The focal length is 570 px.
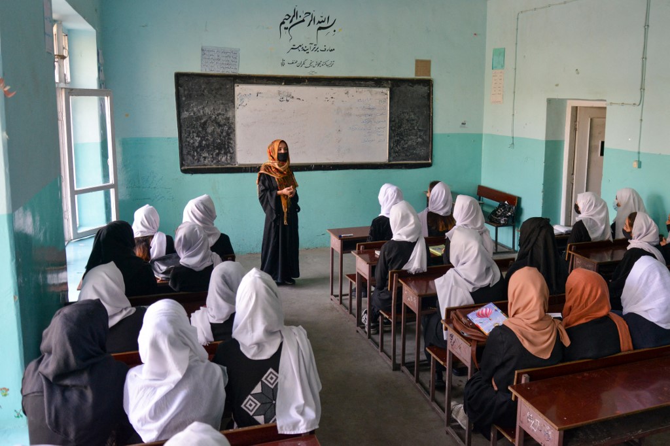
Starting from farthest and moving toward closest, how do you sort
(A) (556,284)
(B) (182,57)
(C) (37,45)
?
(B) (182,57) > (A) (556,284) > (C) (37,45)

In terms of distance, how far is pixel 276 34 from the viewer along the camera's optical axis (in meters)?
7.14

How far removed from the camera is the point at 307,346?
248 centimetres

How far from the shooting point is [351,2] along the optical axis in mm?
7375

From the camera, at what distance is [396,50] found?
302 inches

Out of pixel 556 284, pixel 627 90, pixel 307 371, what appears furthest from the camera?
pixel 627 90

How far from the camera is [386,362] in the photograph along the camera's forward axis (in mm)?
4422

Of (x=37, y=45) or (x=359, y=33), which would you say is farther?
(x=359, y=33)

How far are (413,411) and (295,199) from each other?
3044 mm

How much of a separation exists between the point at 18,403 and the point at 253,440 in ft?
3.61

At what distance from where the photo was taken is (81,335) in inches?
86.9

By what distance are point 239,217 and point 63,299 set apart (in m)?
4.02

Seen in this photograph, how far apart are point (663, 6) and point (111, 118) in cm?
514

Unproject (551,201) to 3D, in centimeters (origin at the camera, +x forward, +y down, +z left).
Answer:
(715, -27, -271)

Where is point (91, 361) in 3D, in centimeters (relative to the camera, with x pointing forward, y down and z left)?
(221, 54, 94)

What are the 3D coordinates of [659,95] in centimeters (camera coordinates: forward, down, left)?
(536, -119, -303)

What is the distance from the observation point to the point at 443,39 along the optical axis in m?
7.86

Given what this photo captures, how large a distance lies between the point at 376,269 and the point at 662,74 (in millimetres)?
3322

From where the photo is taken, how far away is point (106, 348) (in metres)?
2.94

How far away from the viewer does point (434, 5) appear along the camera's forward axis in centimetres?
773

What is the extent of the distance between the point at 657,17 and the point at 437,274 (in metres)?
3.36

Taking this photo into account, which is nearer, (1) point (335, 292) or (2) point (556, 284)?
(2) point (556, 284)
